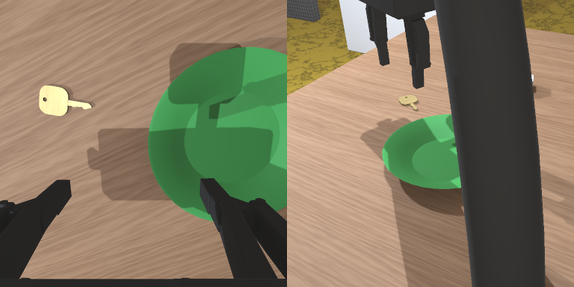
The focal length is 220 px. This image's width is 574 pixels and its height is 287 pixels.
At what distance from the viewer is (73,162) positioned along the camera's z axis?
0.780 ft

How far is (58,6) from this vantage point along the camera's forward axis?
200mm

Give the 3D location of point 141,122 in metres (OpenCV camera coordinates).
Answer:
(-0.001, -0.021, 0.225)

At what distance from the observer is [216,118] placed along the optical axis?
21.8 centimetres

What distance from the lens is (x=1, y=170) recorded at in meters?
0.242

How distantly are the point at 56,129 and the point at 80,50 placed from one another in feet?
0.267

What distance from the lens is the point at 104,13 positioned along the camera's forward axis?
0.200m

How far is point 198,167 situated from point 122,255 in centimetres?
14.0

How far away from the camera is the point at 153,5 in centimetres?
19.8

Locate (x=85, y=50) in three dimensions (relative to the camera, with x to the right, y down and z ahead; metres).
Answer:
(-0.054, -0.086, 0.209)

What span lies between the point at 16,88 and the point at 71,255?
0.197 m

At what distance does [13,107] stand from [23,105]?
0.036ft

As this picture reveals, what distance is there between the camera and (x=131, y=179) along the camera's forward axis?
0.241 m

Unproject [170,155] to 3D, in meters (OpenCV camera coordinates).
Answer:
(0.027, 0.012, 0.220)

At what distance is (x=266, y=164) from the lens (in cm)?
22.8

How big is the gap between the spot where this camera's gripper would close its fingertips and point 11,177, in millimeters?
171

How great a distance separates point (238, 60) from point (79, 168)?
185mm

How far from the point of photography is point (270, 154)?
22.6 centimetres

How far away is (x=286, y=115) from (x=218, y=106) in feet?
0.212
